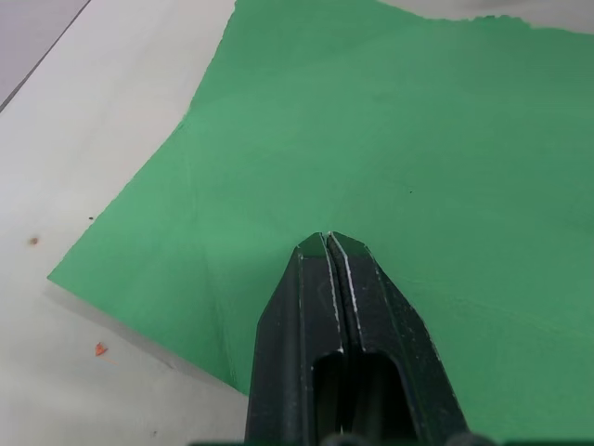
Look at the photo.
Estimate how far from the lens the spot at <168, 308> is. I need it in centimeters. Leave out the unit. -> 9.8
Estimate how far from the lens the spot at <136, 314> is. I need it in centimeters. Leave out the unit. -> 9.9
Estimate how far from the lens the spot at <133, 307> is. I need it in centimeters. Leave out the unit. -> 10.0
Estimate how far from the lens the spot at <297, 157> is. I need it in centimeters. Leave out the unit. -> 12.1
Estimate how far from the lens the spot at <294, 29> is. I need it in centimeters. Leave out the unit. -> 14.7
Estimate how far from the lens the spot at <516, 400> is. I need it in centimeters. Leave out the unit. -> 8.1
